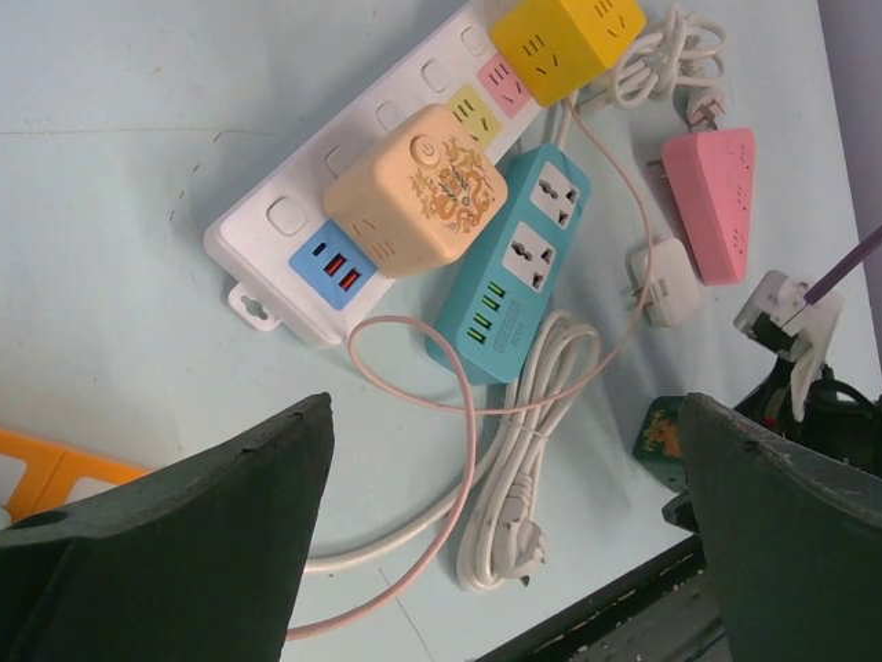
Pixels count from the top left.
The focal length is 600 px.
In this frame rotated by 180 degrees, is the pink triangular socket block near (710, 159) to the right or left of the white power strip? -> left
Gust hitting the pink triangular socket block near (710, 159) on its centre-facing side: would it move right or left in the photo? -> right
